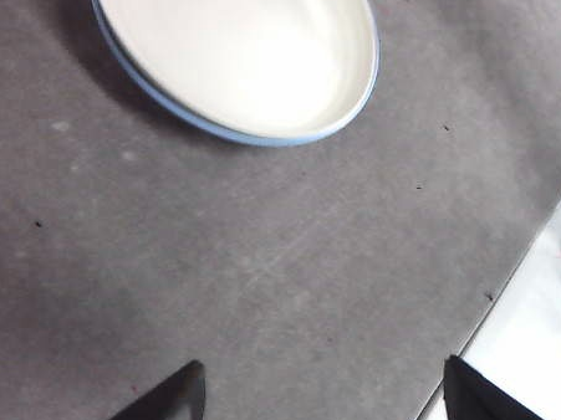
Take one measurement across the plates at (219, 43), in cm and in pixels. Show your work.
Actual span ≈ 20.5 cm
Edges: (107, 43), (378, 43)
Span in pixels = 378 − 107 = 271 px
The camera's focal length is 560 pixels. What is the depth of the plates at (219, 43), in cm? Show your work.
Depth = focal length × actual span / span in pixels = 560 × 20.5 / 271 = 42.4 cm
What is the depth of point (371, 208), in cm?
44.4
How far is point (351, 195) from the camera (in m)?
0.440
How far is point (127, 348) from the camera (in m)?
0.324
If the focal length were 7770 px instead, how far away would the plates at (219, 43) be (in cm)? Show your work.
Depth = focal length × actual span / span in pixels = 7770 × 20.5 / 271 = 587.8 cm
